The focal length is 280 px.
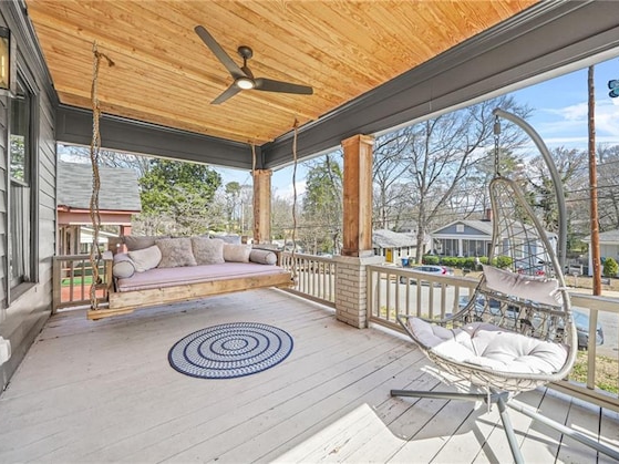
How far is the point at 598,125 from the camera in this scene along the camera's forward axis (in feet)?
8.68

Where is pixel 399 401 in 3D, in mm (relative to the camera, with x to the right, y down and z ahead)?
(636, 1194, 1933)

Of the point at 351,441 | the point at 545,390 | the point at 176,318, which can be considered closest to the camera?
the point at 351,441

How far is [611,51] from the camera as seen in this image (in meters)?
1.70

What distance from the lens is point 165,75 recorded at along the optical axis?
10.1 ft

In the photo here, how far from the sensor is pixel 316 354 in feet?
8.72

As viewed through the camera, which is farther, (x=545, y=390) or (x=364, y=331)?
(x=364, y=331)

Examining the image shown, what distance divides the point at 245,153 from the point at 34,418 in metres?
4.63

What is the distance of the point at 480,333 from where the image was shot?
74.3 inches

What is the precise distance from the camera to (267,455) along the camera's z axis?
150 cm

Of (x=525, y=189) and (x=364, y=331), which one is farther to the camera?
(x=364, y=331)

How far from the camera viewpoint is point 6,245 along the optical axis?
6.80ft

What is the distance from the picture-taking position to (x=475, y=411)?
5.90 ft

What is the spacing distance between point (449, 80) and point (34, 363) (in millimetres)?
4431

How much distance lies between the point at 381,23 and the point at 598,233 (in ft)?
8.67

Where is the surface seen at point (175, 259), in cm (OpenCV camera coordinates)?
(-178, 37, 382)

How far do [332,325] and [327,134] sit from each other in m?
2.61

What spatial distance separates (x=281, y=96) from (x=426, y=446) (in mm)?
3578

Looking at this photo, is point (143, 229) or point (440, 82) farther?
point (143, 229)

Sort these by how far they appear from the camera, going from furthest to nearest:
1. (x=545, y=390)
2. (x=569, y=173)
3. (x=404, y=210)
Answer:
1. (x=404, y=210)
2. (x=569, y=173)
3. (x=545, y=390)

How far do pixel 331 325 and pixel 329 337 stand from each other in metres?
0.39

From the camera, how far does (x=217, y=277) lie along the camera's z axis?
3281 millimetres

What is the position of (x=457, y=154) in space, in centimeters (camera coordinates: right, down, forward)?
(354, -184, 645)
